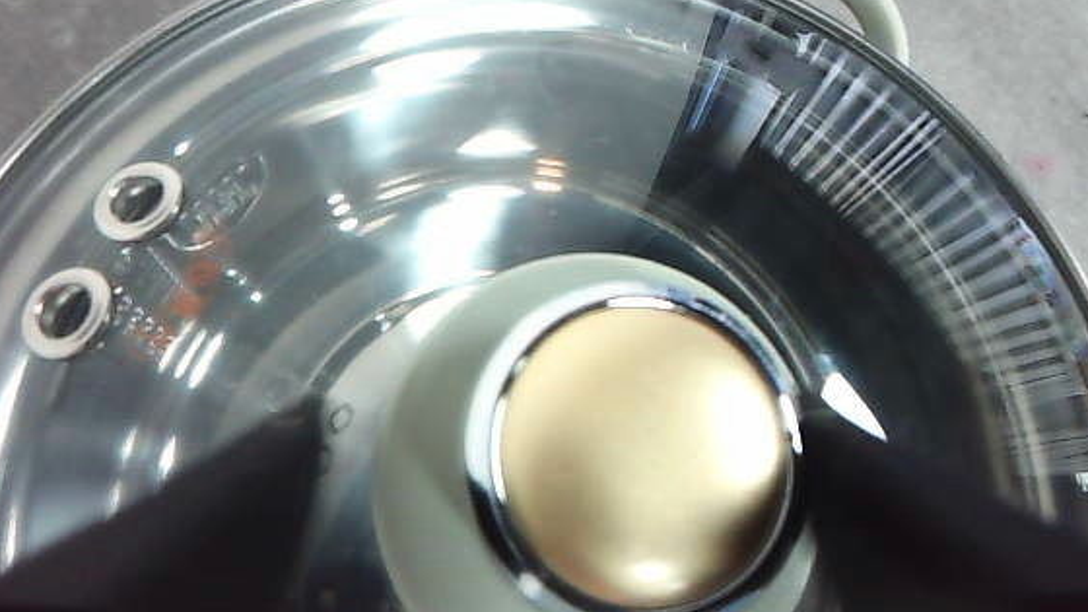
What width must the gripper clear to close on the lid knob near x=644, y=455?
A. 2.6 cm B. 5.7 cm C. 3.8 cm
C.
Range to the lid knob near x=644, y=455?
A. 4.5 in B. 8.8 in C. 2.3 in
A.
